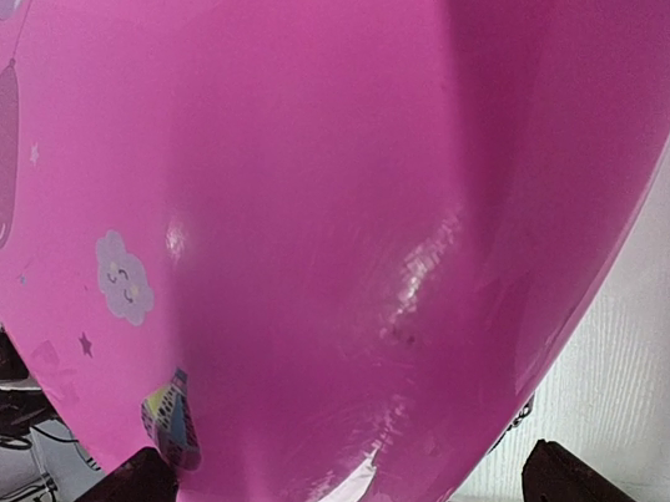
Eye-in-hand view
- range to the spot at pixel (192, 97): 105 mm
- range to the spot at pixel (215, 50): 105 mm
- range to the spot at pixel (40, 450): 723 mm
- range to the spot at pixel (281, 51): 104 mm
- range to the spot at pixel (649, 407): 225 mm
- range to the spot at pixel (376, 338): 94 mm
